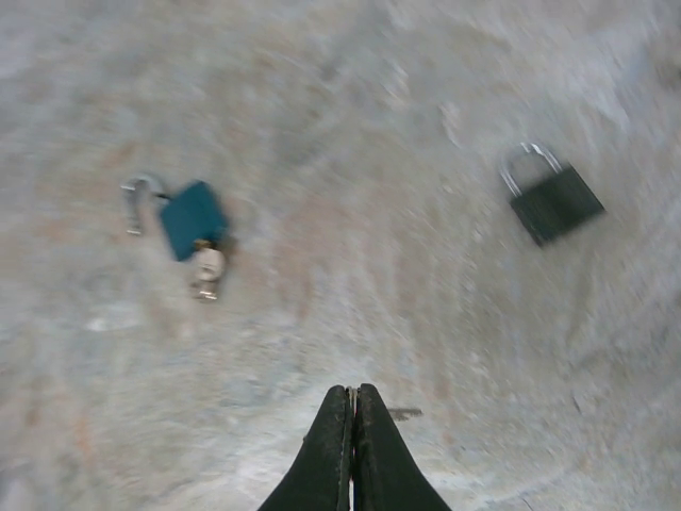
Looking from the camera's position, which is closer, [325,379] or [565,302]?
[565,302]

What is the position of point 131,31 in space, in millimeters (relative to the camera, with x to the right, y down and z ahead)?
(-157, -166, 304)

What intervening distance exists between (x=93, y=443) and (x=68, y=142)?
20.8cm

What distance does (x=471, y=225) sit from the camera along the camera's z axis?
0.690 ft

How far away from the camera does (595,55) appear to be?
8.26 inches

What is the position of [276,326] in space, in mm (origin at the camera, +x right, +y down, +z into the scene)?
(-37, 38, 228)

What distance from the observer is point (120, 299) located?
260 millimetres

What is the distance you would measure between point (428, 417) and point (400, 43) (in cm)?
20.6

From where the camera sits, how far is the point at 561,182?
0.19m

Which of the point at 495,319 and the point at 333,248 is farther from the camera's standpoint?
the point at 333,248

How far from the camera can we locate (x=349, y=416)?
0.257 ft

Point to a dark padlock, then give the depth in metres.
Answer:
(554, 202), 0.191 metres

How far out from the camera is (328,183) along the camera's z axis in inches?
9.32

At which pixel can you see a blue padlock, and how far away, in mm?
(194, 219), 240 mm

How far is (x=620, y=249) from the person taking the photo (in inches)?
7.49

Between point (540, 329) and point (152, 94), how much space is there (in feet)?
0.93

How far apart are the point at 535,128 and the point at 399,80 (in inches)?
3.12

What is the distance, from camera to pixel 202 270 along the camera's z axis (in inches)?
9.50

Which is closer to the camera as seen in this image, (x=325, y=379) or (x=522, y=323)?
(x=522, y=323)
